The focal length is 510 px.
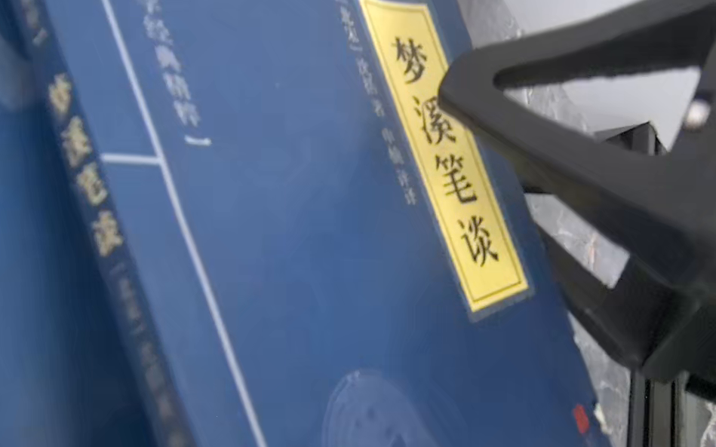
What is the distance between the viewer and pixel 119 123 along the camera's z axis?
85 mm

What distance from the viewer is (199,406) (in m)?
0.073

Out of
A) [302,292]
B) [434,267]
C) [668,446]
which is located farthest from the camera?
[668,446]

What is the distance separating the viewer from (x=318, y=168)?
0.112 meters

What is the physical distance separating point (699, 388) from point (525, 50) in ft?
0.354

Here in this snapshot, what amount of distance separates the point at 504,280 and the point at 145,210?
10.0cm

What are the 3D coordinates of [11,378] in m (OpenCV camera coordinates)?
(-0.052, 0.022, 0.075)

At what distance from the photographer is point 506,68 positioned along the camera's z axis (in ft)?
0.429

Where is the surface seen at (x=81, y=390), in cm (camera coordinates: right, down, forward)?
(-4.4, 2.6, 8.1)

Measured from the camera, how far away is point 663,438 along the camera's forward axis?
8.90 inches

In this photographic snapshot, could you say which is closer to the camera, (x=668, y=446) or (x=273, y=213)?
(x=273, y=213)

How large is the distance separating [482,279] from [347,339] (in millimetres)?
54

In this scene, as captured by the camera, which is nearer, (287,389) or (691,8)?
(287,389)

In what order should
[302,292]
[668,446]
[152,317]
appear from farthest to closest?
1. [668,446]
2. [302,292]
3. [152,317]

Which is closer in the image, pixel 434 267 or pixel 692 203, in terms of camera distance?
pixel 692 203

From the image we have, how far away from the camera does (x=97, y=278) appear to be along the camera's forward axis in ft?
0.291

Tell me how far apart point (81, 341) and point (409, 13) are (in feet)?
0.423

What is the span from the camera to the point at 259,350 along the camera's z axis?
0.275 feet

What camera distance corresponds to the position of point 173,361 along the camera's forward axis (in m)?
0.074

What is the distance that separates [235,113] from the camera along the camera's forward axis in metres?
0.103

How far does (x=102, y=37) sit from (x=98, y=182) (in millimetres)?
25

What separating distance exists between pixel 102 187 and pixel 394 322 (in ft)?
0.199

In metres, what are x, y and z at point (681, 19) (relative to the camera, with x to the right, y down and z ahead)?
(0.069, -0.040, 0.111)
